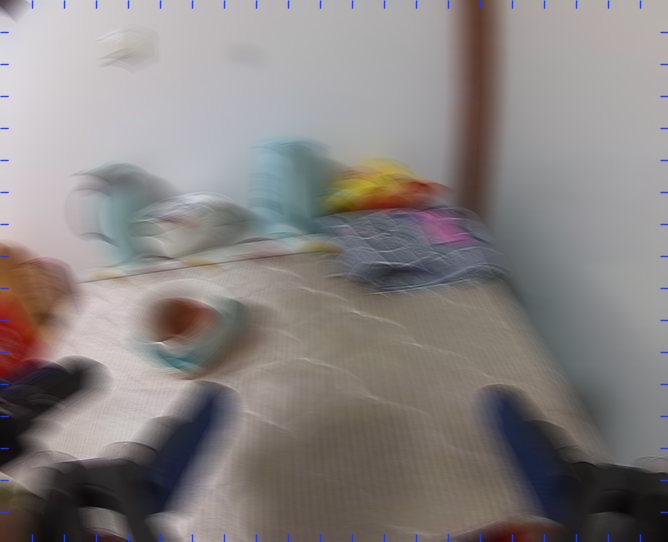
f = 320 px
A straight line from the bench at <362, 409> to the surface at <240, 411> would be 6 in long.
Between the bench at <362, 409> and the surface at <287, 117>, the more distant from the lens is the surface at <287, 117>.
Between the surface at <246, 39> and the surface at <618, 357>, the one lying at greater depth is the surface at <246, 39>.
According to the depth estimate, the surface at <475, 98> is 24 in from the camera.
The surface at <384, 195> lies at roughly 25 in from the camera.
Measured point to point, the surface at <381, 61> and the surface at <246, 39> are 12 in apart.
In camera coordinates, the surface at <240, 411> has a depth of 13 in.
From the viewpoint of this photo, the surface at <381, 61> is 24 in away.
